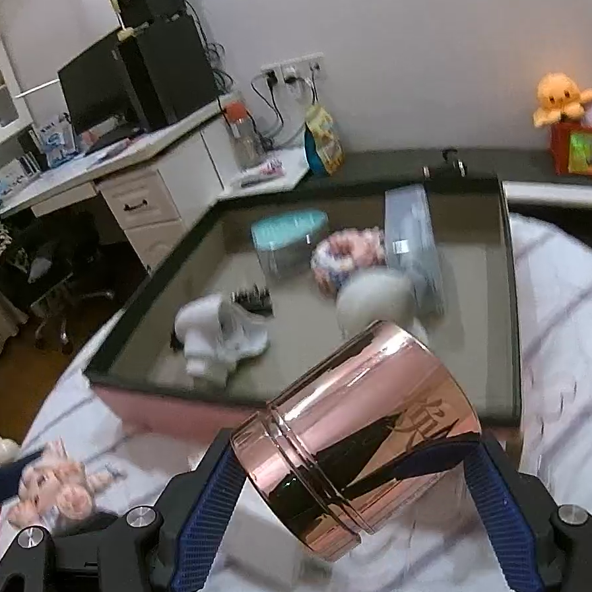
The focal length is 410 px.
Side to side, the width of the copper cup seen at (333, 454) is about 5.1 cm.
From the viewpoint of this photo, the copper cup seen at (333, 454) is 8.6 cm away.
